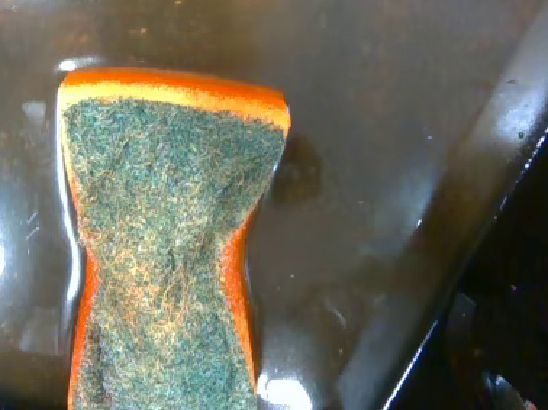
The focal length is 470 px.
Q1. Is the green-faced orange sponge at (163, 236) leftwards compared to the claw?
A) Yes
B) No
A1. A)

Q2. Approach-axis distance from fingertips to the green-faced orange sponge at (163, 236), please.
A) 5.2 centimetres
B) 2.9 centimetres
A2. B)

